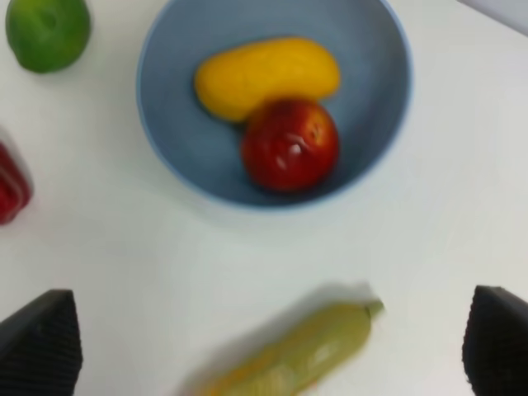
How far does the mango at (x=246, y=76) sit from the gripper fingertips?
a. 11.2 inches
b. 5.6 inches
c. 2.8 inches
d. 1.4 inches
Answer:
a.
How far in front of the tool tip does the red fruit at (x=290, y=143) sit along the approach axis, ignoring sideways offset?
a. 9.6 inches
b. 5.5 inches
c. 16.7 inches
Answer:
a.
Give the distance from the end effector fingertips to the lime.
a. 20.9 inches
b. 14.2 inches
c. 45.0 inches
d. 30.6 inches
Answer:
b.
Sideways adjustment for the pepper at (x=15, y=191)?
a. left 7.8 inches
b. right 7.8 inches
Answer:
a.
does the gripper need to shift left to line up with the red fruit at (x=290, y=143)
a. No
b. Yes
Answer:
a.
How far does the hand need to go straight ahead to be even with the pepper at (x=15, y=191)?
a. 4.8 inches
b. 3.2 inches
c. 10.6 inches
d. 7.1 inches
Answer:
c.
